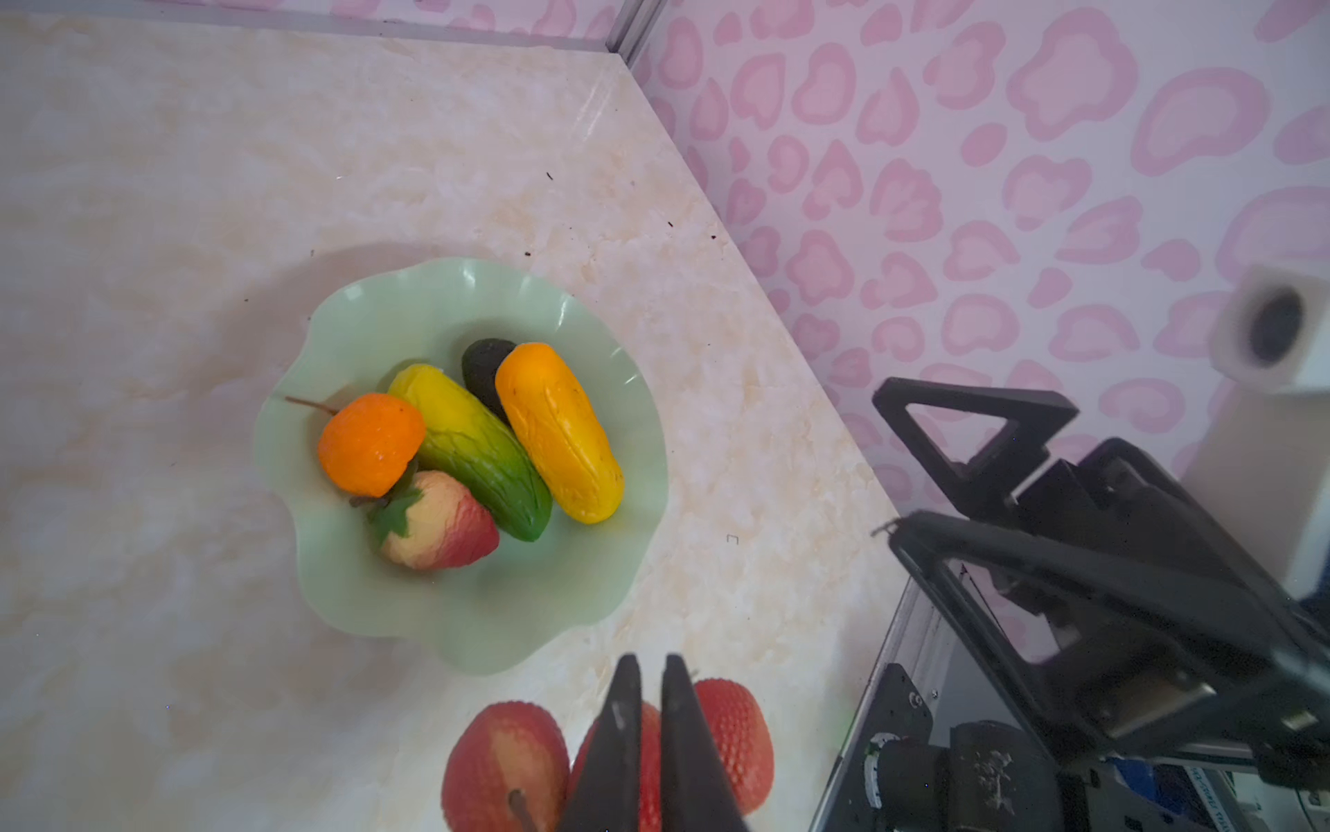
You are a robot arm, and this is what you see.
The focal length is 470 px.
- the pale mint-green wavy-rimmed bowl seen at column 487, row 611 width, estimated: 219 millimetres.
